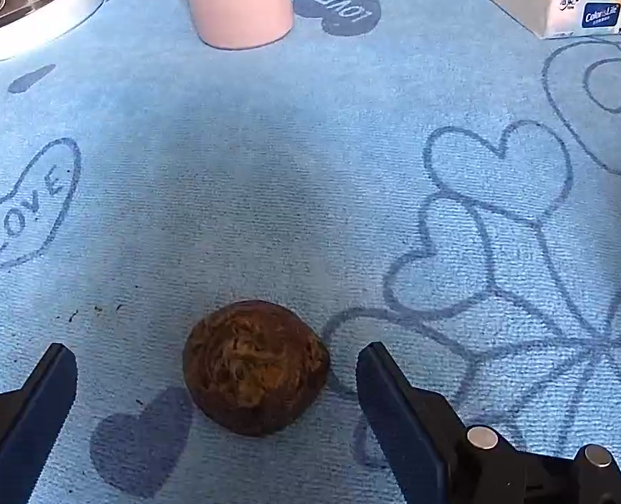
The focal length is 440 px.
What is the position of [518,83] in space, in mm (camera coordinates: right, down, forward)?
(120, -89, 213)

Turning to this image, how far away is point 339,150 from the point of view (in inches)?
7.30

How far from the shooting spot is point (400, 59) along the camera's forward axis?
225 millimetres

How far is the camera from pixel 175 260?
0.514ft

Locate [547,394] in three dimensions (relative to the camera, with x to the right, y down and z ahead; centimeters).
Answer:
(8.1, 4.6, 12.5)

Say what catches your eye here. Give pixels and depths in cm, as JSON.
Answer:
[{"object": "rough brown fruit", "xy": [256, 367], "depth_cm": 11.3}]

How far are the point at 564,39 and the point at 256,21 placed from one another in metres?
0.212

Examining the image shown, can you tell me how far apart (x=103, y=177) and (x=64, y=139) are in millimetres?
44

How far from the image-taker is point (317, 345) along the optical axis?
0.123m

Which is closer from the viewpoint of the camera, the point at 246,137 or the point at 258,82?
the point at 246,137

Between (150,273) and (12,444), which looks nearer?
(12,444)

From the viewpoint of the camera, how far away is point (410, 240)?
0.523 ft

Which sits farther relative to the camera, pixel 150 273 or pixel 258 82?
pixel 258 82

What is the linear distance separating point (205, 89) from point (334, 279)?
129mm

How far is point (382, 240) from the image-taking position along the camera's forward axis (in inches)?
6.31

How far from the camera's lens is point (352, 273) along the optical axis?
153mm

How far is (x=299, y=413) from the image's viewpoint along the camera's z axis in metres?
0.118

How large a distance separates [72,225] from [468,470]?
169 mm
